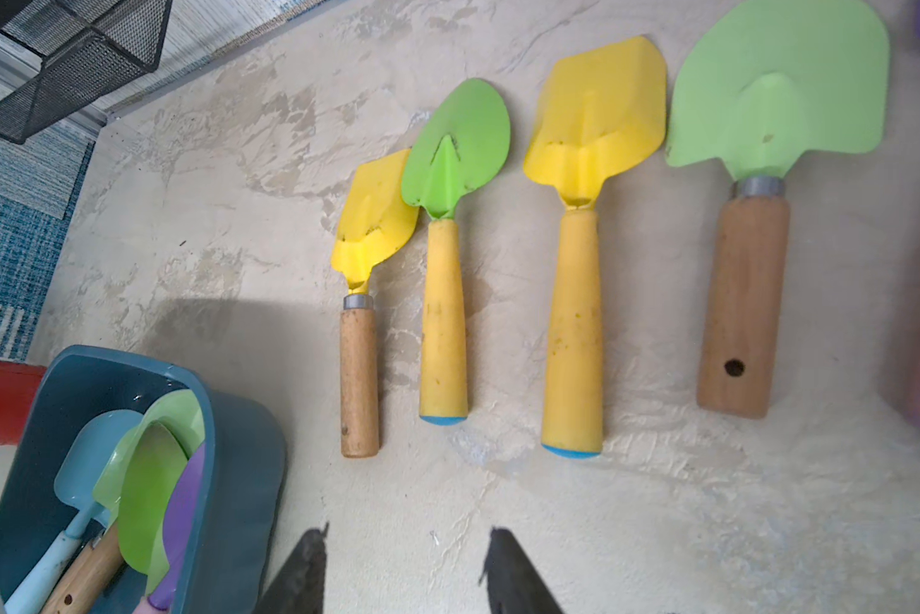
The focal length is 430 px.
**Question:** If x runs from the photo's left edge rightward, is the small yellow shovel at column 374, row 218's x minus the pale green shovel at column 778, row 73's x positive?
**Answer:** no

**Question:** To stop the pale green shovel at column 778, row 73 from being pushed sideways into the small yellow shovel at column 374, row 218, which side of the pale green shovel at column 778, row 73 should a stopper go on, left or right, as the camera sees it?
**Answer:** left

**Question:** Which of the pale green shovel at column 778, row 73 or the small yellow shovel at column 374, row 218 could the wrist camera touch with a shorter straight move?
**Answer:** the pale green shovel

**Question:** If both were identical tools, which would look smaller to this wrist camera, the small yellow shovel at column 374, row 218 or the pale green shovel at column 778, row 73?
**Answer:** the small yellow shovel

